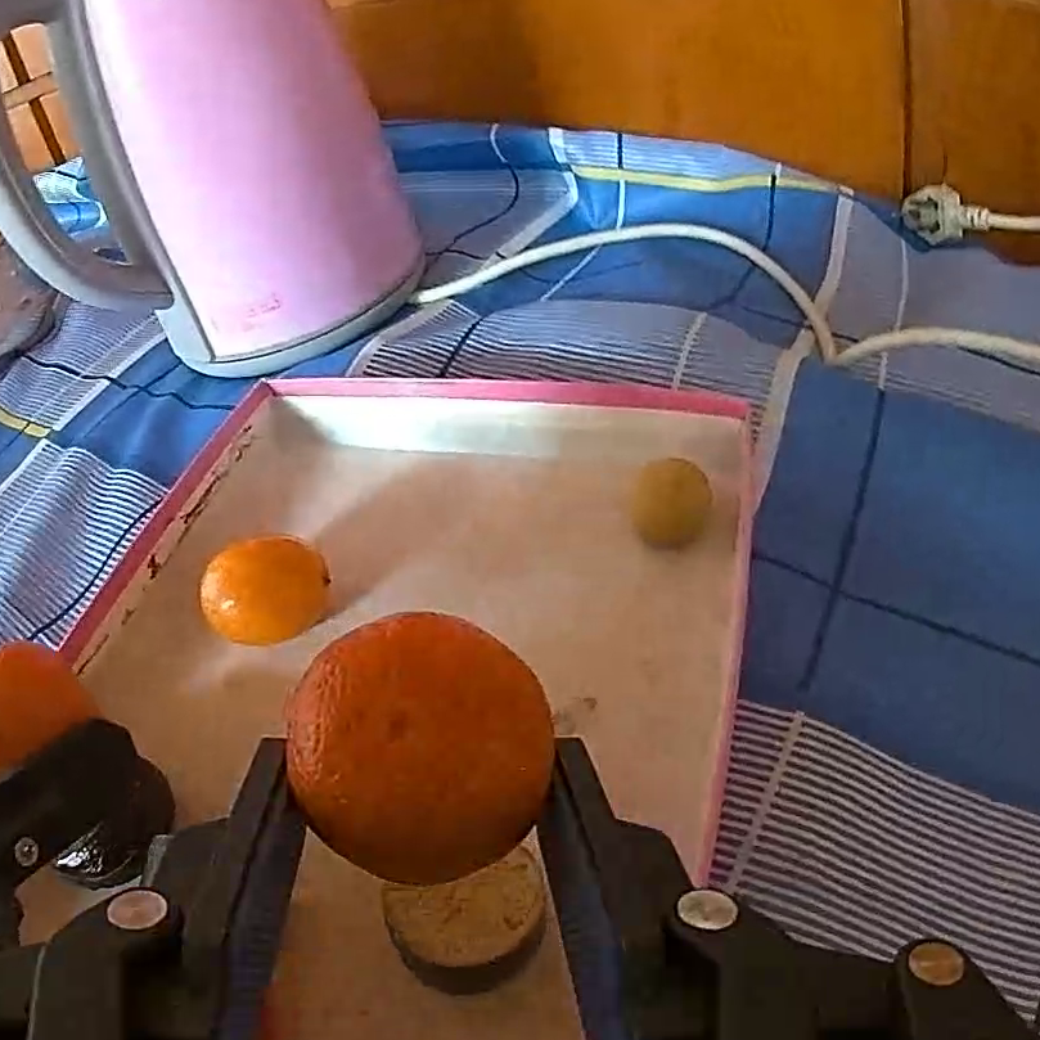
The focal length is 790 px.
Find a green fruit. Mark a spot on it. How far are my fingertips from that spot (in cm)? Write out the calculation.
Where the fingertips would meet: at (422, 766), depth ≈ 12.9 cm
Green fruit: at (675, 500), depth ≈ 23.0 cm
Forward = object depth − fingertip depth = 23.0 − 12.9 = 10.1 cm
Right of the fingertips ≈ 7.7 cm
Down from the fingertips ≈ -5.1 cm
Distance = √(forward² + right² + down²) = √(10.1² + 7.7² + (-5.1)²) = 13.7 cm
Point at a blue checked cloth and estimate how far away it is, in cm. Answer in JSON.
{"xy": [982, 726], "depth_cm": 17.8}
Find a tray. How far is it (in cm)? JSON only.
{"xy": [482, 500], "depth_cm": 27.3}
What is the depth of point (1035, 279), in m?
0.279
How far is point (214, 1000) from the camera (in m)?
0.067
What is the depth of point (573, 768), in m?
0.105
